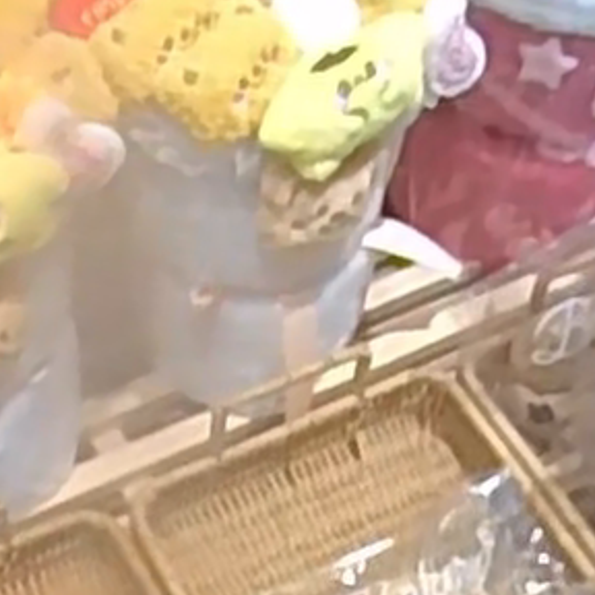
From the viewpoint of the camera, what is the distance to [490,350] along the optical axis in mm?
861

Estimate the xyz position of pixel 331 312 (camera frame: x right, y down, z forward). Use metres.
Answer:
(0.019, 0.009, 0.867)

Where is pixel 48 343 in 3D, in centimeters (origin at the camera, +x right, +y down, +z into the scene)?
(-13.1, 2.4, 79.0)

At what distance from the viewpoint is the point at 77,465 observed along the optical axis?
2.835 ft

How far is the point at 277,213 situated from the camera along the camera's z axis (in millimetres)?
757

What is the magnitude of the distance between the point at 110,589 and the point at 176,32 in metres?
0.293

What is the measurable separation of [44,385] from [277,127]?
0.644 ft

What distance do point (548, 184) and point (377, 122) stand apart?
0.208 metres

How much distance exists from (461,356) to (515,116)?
141 mm

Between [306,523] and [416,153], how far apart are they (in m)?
0.257

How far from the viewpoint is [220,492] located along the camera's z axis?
82.1 cm

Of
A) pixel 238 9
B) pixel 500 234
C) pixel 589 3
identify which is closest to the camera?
pixel 238 9

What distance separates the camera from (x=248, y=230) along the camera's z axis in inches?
31.22

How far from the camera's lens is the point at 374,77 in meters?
0.729

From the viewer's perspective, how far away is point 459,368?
0.857 m

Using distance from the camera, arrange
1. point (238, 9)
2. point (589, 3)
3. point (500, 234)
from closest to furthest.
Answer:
point (238, 9), point (589, 3), point (500, 234)

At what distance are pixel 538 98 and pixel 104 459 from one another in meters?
0.320

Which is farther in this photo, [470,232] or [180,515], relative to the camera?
[470,232]

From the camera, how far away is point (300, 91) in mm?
720

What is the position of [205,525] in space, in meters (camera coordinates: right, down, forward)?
(-0.050, 0.123, 0.811)

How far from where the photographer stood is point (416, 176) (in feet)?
3.159

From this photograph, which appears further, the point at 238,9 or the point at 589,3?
the point at 589,3
